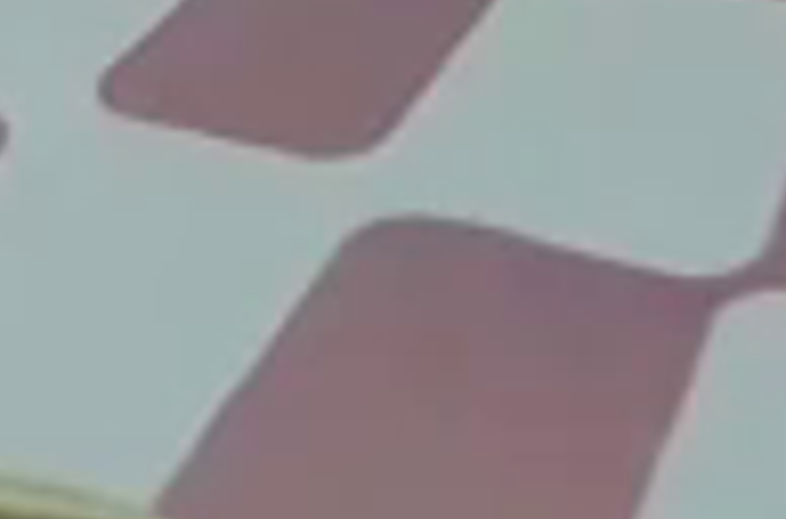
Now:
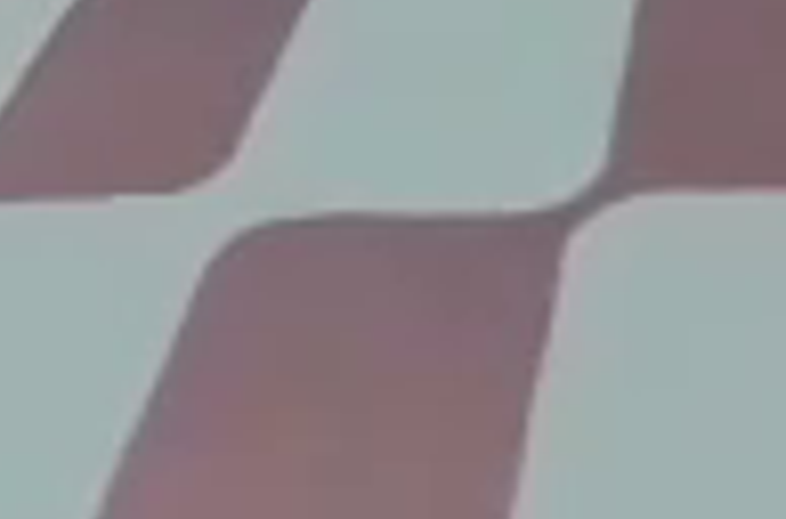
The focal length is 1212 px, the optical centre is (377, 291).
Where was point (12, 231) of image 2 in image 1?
[143, 152]
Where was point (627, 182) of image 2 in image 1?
[784, 273]
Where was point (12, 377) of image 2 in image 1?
[118, 299]
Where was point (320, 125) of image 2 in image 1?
[479, 133]
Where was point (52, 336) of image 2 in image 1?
[165, 270]
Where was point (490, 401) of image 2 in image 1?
[611, 454]
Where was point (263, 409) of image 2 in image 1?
[377, 402]
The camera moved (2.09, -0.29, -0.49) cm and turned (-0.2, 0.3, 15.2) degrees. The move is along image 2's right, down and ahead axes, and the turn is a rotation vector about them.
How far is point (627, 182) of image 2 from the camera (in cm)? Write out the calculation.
Same point in image 1: (784, 273)
Lens distortion: too large to triangulate
Estimated depth: about 19.7 cm
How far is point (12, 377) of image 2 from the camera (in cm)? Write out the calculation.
Same point in image 1: (118, 299)
Lens distortion: too large to triangulate
Estimated depth: about 20.7 cm
